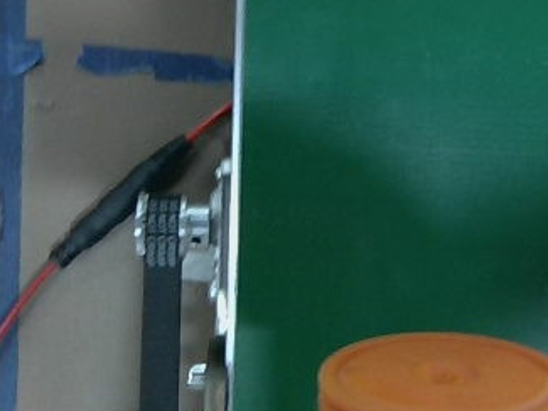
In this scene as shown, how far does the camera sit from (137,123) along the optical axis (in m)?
0.279

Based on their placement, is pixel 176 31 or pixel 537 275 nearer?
pixel 537 275

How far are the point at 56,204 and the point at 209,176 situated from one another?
53 mm

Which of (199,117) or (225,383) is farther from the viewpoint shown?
(199,117)

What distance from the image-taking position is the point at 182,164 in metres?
0.278

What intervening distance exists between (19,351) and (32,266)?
0.100ft

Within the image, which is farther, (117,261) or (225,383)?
(117,261)

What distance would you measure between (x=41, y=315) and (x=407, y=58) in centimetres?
16.2

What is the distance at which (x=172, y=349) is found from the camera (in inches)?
9.23

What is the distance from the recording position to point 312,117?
0.208 meters

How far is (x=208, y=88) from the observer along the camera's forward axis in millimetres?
279

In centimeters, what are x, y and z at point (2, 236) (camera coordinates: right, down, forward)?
(-9.2, 1.0, 28.2)

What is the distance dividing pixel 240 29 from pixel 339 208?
0.178ft

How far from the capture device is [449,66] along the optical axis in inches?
8.21

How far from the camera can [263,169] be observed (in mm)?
210

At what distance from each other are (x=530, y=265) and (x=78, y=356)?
0.164 metres

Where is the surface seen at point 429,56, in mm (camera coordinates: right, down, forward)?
(42, -41, 208)

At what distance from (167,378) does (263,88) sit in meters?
0.090

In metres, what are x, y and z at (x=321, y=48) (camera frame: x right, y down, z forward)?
(0.012, -0.042, 0.206)

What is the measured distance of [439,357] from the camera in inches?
5.71

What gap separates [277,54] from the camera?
0.205m
